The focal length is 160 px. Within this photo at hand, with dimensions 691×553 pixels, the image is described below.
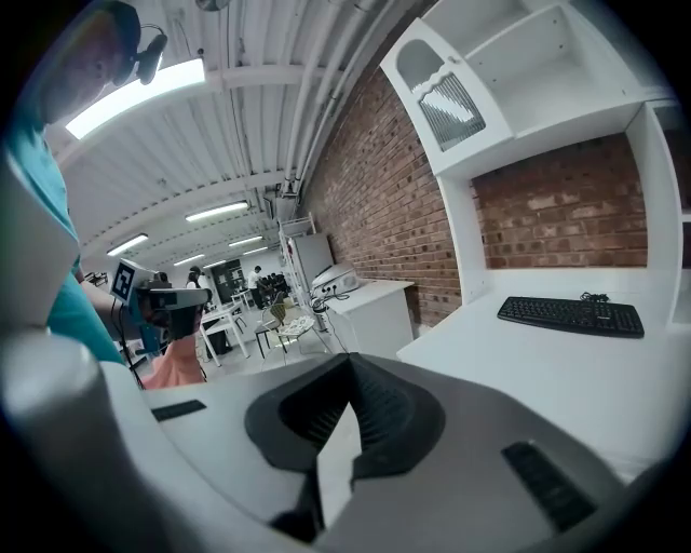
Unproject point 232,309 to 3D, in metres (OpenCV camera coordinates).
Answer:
(-1.865, 0.500, 2.244)

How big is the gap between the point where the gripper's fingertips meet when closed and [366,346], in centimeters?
101.9

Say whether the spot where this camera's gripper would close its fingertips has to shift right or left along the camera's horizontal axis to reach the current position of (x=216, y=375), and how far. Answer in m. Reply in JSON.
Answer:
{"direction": "left", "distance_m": 1.861}

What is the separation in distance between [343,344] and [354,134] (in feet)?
6.03

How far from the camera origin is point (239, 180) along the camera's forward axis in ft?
7.31

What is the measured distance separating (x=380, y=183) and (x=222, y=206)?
279.4 centimetres

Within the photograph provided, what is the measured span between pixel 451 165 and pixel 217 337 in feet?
11.76

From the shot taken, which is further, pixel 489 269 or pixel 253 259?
pixel 253 259

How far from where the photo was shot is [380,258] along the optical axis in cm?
149.5

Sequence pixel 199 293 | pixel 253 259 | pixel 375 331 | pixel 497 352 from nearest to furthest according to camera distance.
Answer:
pixel 199 293 → pixel 497 352 → pixel 375 331 → pixel 253 259

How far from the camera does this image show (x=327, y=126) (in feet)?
4.68

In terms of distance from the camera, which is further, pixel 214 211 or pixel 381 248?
pixel 214 211

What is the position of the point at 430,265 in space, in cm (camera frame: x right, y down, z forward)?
(52.1, -8.3, 101.6)

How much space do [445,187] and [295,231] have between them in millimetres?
2783

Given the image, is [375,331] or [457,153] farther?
[375,331]

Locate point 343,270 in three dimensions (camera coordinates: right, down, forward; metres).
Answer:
(-0.060, -0.061, 1.393)

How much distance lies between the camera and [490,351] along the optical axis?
301mm

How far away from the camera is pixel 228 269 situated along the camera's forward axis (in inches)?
154.78

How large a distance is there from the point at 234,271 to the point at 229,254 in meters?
0.52

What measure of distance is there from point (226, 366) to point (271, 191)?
331.8 cm

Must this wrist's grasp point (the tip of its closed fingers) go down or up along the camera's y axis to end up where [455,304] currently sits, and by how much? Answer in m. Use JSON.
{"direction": "down", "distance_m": 0.111}

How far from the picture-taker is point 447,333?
0.44m

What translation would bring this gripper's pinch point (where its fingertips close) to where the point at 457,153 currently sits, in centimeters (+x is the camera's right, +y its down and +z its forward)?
(34.0, -44.2, 28.3)

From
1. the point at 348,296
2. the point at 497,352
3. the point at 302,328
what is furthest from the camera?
the point at 302,328

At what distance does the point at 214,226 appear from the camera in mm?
3516

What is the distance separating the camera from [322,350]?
1922mm

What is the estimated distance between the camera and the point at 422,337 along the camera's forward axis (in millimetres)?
463
